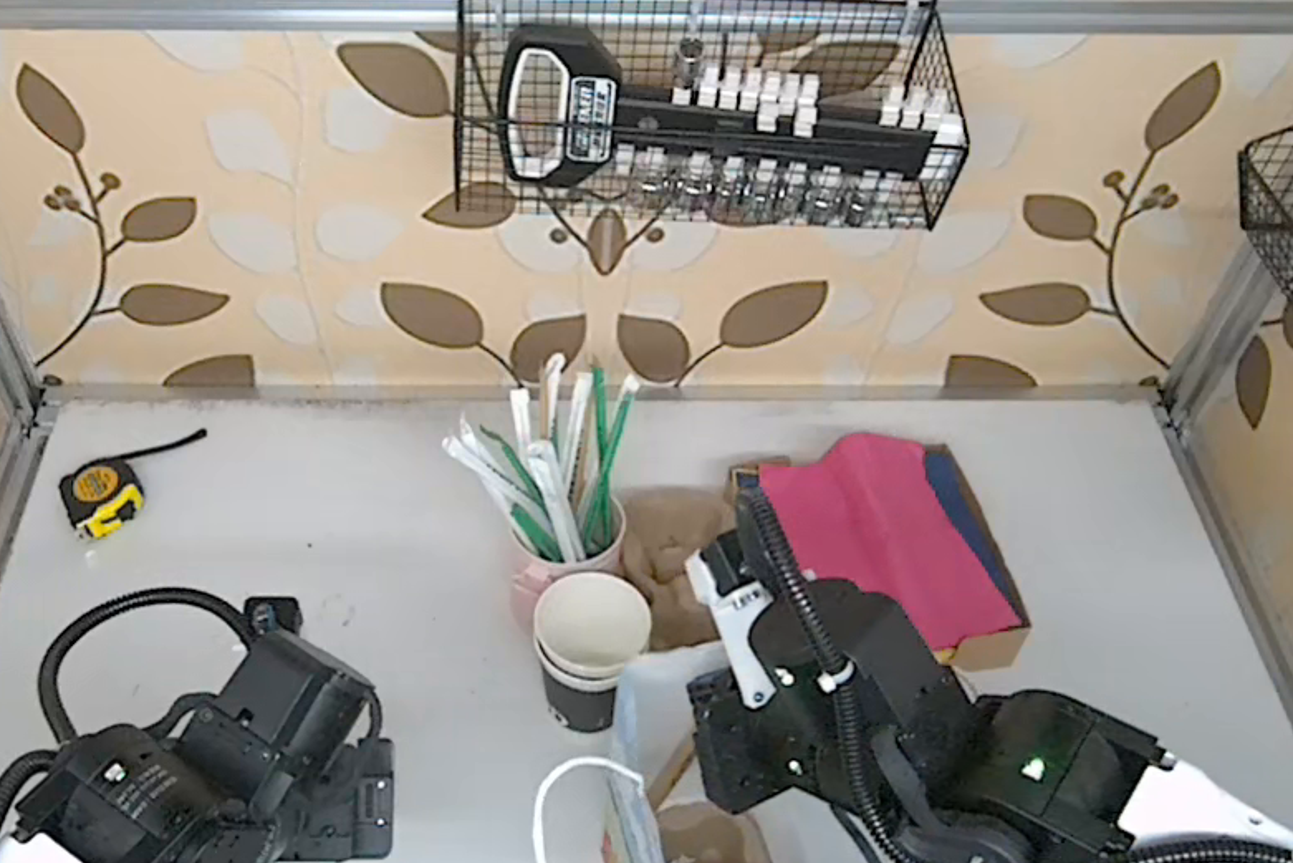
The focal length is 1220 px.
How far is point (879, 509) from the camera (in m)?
1.036
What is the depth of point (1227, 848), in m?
0.476
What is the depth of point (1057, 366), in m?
1.243
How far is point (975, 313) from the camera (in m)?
1.187
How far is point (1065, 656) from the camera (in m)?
1.024
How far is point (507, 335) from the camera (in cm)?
121.4
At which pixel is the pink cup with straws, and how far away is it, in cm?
(562, 515), 89.1 cm
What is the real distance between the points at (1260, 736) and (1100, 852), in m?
0.619
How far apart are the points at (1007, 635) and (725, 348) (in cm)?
40.3
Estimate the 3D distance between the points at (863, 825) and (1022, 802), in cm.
7.4
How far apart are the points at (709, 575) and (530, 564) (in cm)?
31.7
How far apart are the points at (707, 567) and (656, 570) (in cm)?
40.0
